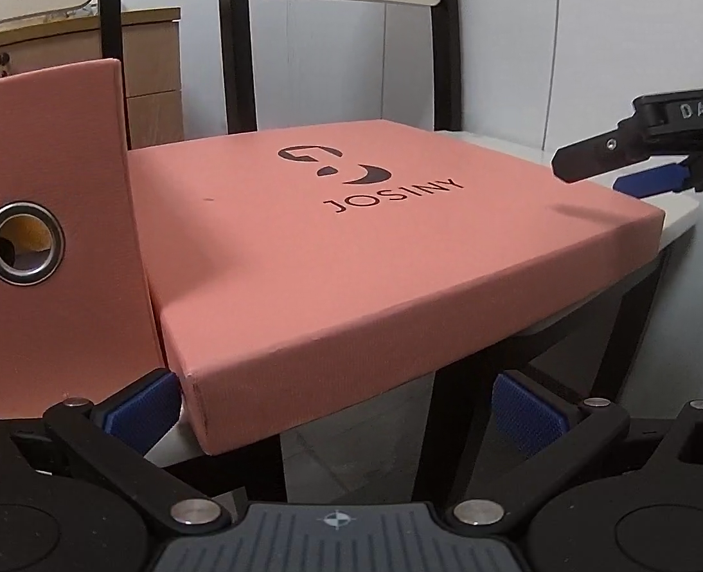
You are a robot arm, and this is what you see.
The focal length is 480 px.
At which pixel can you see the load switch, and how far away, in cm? load switch not found
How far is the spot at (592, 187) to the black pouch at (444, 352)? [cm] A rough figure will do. black pouch not found
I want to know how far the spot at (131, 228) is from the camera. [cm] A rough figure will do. approx. 13 centimetres
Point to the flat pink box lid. (380, 238)
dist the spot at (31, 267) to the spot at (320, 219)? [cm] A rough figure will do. approx. 14 centimetres
